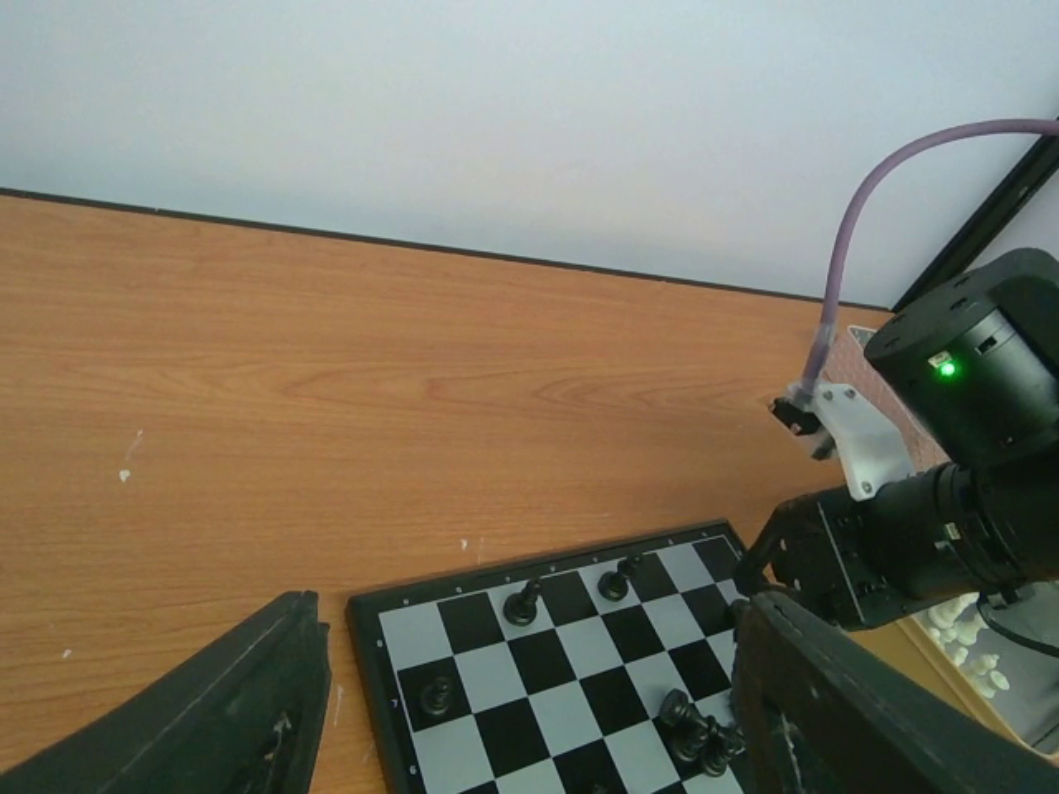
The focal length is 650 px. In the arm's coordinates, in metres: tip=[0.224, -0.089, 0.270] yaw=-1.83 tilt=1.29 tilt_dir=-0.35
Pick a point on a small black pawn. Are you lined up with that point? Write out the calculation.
Small black pawn: pixel (436, 698)
Spot straight below the gripper: below the picture
Error right in the picture ≈ 0.026 m
Error up in the picture ≈ 0.093 m
Picture right, in the arm's axes = (cos(yaw), sin(yaw)) = (cos(-1.83), sin(-1.83)) = (-0.256, -0.967)
Picture up, in the arm's axes = (-sin(yaw), cos(yaw)) = (0.967, -0.256)
Move = error right × picture right + error up × picture up = 0.026 × (-0.256, -0.967) + 0.093 × (0.967, -0.256) = (0.083, -0.049) m
Goal = tip + move = (0.224, -0.089) + (0.083, -0.049) = (0.307, -0.138) m
Length of the move = √(0.083² + (-0.049)²) = 0.096 m
Lined up (within 0.02 m)? 0.096 ≥ 0.02, so no
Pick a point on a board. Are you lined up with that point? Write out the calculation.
Board: pixel (556, 695)
Spot straight below the gripper: below the picture
Error right in the picture ≈ 0.091 m
Error up in the picture ≈ 0.105 m
Picture right, in the arm's axes = (cos(yaw), sin(yaw)) = (cos(-1.83), sin(-1.83)) = (-0.256, -0.967)
Picture up, in the arm's axes = (-sin(yaw), cos(yaw)) = (0.967, -0.256)
Move = error right × picture right + error up × picture up = 0.091 × (-0.256, -0.967) + 0.105 × (0.967, -0.256) = (0.078, -0.115) m
Goal = tip + move = (0.224, -0.089) + (0.078, -0.115) = (0.302, -0.204) m
Length of the move = √(0.078² + (-0.115)²) = 0.139 m
Lined up (within 0.02 m)? 0.139 ≥ 0.02, so no
